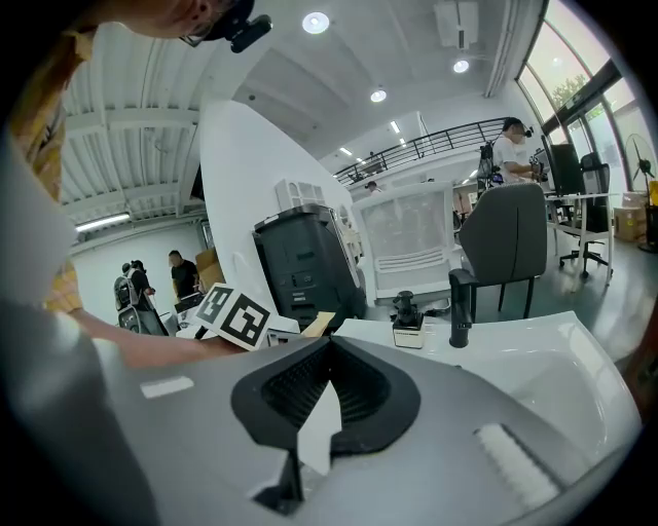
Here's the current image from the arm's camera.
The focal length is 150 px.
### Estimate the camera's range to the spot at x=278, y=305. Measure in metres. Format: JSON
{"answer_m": 1.163}

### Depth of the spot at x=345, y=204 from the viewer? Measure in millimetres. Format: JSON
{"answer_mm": 3968}

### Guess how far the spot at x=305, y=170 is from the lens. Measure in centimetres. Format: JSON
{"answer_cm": 291.7}

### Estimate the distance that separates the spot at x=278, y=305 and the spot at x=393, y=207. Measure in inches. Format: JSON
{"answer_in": 41.4}

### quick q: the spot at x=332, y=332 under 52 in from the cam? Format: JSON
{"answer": true}

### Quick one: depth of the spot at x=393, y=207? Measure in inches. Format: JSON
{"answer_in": 23.3}

